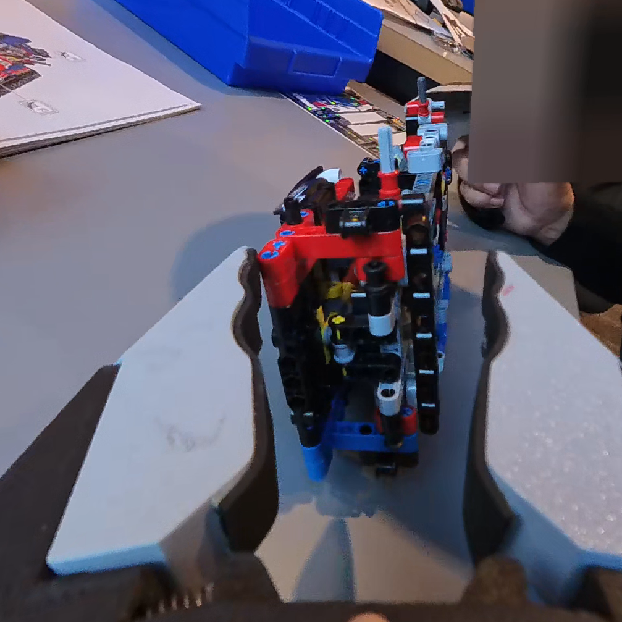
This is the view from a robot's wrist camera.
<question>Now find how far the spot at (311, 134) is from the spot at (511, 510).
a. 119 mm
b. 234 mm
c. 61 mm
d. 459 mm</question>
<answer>d</answer>
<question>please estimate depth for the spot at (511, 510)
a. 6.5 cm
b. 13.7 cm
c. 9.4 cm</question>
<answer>a</answer>
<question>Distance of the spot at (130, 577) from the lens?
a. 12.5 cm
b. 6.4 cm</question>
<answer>b</answer>
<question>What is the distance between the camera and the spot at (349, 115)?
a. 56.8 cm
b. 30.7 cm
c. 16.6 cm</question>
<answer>a</answer>
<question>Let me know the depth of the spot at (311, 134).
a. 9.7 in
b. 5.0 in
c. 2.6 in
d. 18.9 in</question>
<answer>d</answer>
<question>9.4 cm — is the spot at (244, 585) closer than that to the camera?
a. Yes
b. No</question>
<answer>a</answer>
